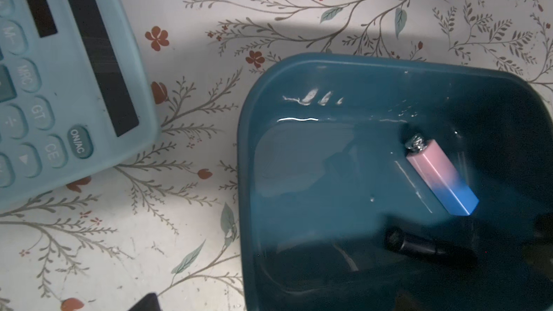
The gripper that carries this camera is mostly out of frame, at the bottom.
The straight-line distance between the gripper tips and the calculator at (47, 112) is 0.16 meters.
